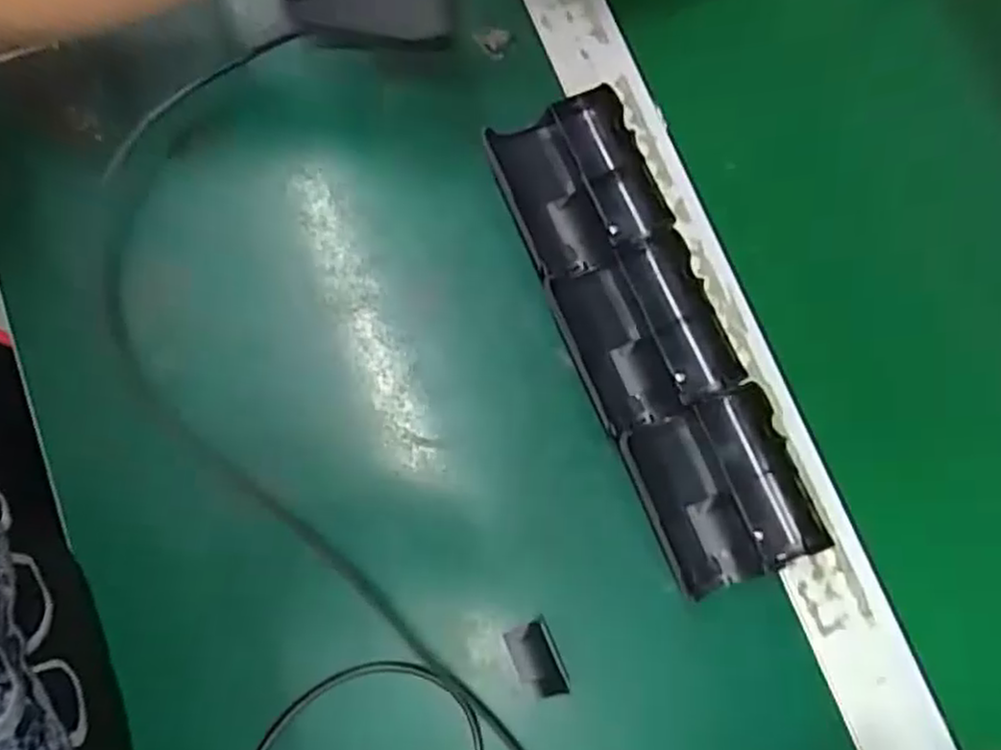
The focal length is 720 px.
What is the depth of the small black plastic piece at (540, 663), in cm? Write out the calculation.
Edge pixels: (521, 624), (551, 698)
Actual size ≈ 3.5 cm
Size in the image = √((551 - 521)² + (698 - 624)²) = 80 px
Distance = focal length · actual size / size in the image = 720 · 3.5 / 80 = 31.5 cm
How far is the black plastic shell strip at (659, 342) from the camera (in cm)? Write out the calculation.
Edge pixels: (552, 105), (773, 573)
Actual size ≈ 24.6 cm
Size in the image = √((773 - 552)² + (573 - 105)²) = 518 px
Distance = focal length · actual size / size in the image = 720 · 24.6 / 518 = 34.2 cm
